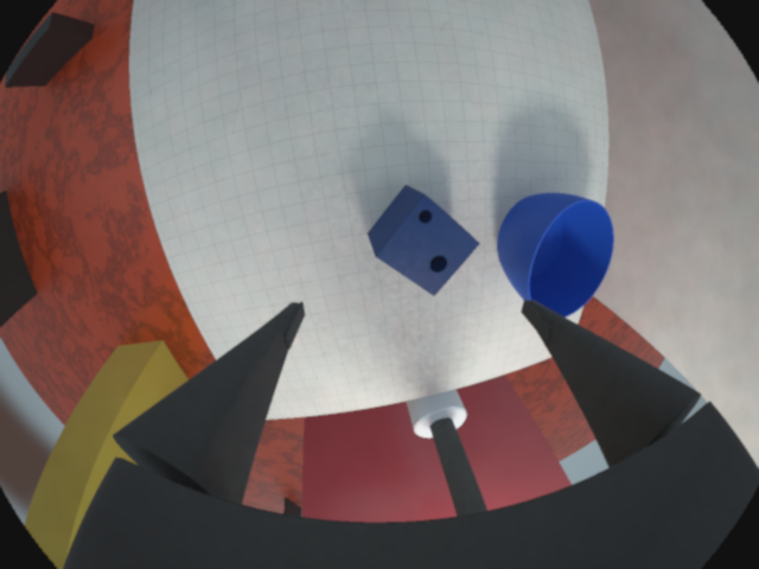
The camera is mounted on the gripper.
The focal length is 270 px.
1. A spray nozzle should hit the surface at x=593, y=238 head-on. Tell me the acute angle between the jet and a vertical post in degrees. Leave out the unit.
84
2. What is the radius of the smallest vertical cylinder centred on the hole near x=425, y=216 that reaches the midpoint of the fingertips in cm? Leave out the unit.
3.5
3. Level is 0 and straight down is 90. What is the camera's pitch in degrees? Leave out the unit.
61
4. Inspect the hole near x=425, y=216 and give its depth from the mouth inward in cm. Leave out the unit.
1.7
